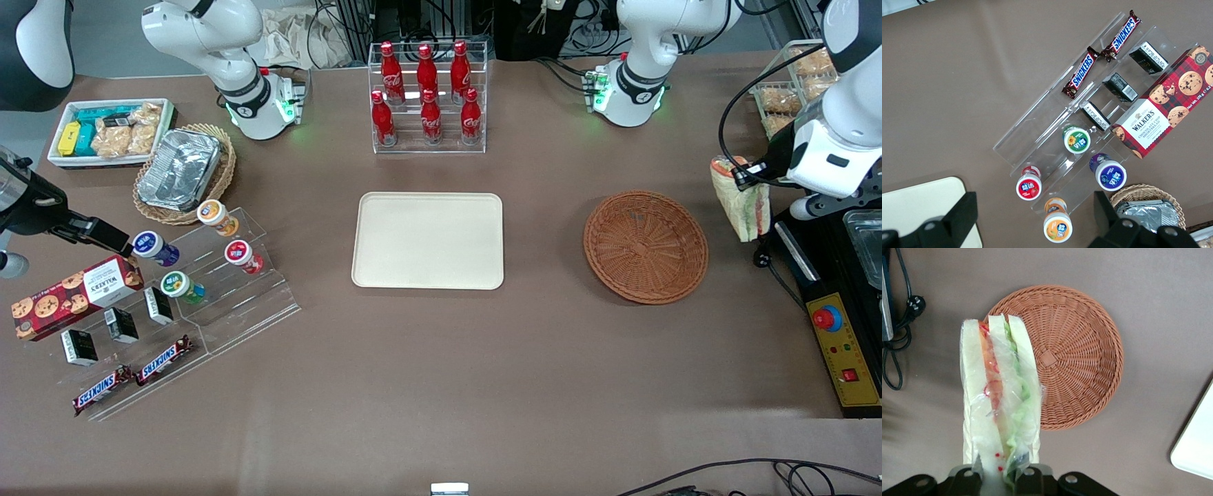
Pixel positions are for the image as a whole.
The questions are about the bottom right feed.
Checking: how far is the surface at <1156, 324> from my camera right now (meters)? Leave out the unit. 0.53
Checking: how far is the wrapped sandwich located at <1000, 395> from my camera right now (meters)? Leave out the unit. 0.14
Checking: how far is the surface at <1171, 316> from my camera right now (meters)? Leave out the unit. 0.52
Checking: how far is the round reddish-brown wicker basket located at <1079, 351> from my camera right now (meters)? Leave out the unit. 0.54
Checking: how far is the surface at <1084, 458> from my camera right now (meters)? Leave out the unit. 0.64
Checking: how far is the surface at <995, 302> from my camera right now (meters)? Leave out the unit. 0.53
